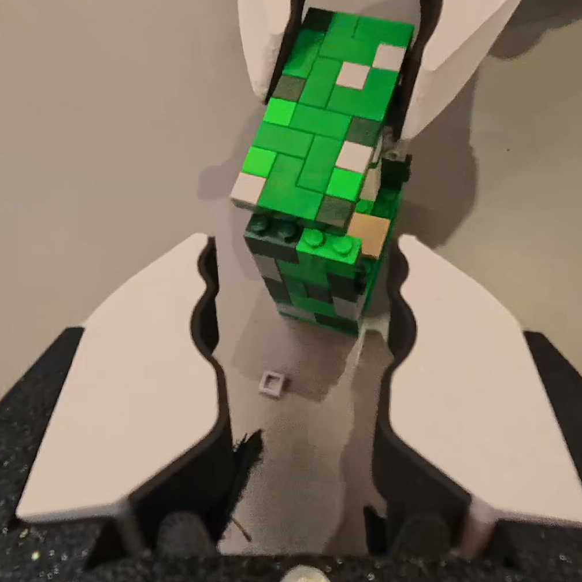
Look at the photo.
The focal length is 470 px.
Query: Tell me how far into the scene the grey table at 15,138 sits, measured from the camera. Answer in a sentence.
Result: Relative to the camera, the grey table at 15,138 sits at a depth of 9.6 inches.
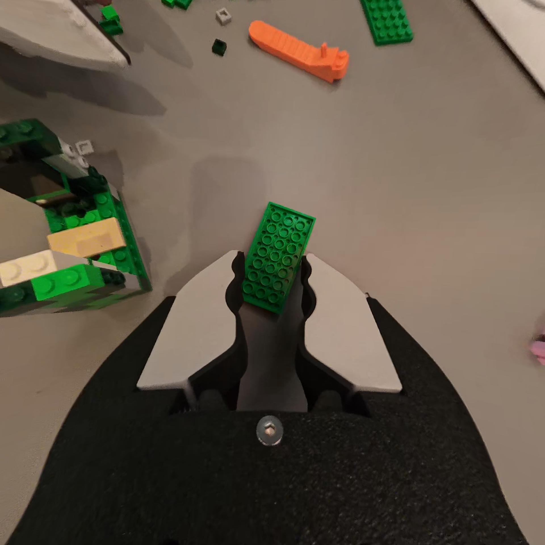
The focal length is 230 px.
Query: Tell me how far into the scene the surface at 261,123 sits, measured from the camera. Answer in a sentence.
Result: Relative to the camera, the surface at 261,123 sits at a depth of 6.3 inches.
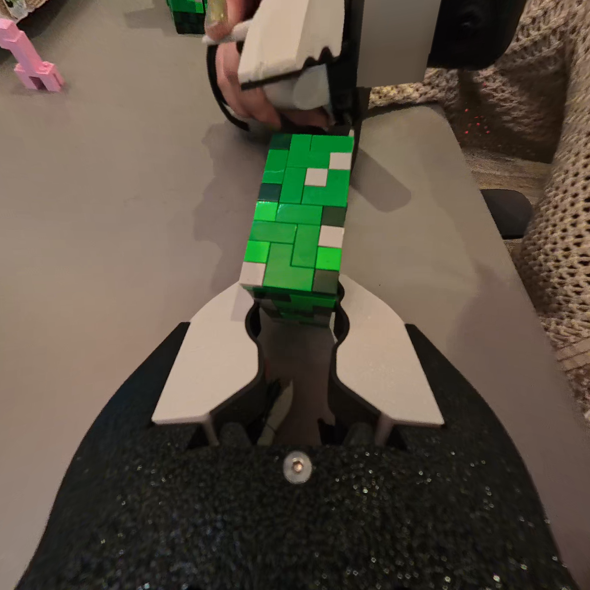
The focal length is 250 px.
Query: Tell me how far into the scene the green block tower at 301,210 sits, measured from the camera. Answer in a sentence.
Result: Relative to the camera, the green block tower at 301,210 sits at a depth of 3.4 inches.
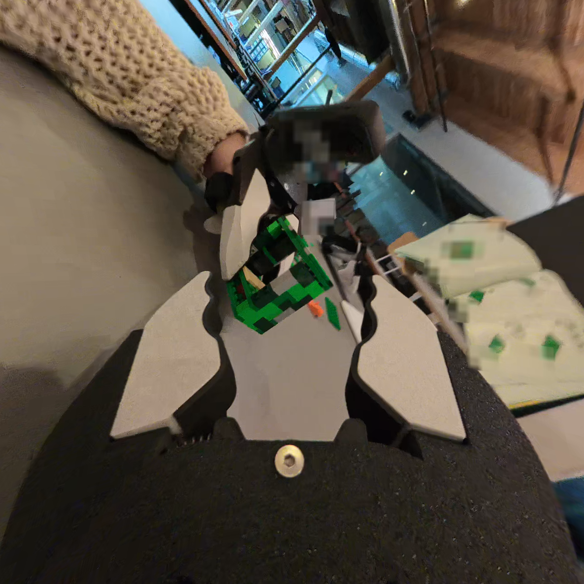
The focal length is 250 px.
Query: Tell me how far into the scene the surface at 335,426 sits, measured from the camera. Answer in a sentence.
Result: Relative to the camera, the surface at 335,426 sits at a depth of 10.1 inches.
